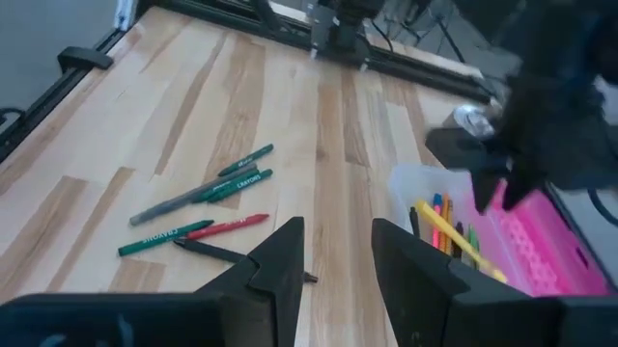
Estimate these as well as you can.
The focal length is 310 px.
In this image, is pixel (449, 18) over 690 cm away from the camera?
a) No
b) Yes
a)
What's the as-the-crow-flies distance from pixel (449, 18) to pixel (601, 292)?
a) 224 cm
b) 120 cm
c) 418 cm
c)
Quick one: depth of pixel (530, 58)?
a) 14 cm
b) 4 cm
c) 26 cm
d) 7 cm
c)
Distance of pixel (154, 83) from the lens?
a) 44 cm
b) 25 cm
a)
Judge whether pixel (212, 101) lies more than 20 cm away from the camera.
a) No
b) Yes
b)
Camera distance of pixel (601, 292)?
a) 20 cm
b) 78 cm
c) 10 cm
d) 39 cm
d)
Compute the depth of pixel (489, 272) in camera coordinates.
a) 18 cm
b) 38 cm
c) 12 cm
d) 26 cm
b)
